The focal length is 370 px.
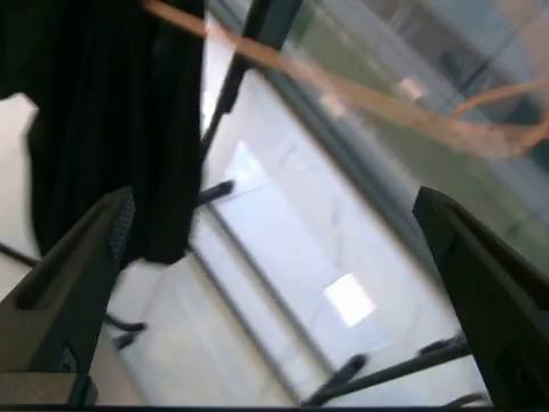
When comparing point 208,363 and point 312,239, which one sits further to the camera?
point 312,239

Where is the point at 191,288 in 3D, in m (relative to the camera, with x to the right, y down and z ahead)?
(-0.251, 0.250, 1.097)

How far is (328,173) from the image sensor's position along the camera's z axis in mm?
1556

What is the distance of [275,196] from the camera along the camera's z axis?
1.395 metres

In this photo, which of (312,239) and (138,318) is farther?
(312,239)

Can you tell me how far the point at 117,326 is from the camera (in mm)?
957

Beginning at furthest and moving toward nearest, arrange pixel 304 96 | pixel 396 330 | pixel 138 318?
pixel 304 96
pixel 396 330
pixel 138 318

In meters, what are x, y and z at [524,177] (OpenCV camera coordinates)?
(0.784, -0.088, 1.219)

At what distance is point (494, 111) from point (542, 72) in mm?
156

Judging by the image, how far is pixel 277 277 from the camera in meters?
1.218

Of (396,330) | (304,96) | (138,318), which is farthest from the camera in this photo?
(304,96)

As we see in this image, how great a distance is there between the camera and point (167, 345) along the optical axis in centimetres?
98.9

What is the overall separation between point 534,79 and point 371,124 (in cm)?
56.3

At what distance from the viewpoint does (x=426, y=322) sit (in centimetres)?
132.9

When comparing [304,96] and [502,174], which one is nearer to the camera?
[502,174]

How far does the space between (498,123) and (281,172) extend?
0.735 metres

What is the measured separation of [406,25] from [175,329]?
125.5 cm

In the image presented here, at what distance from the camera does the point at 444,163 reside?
4.559ft

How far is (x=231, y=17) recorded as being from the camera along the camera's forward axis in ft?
6.013

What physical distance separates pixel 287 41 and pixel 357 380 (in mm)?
1441

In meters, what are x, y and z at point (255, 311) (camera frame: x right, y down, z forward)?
(-0.060, 0.325, 1.133)

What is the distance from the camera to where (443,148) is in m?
1.367

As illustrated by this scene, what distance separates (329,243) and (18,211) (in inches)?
40.19
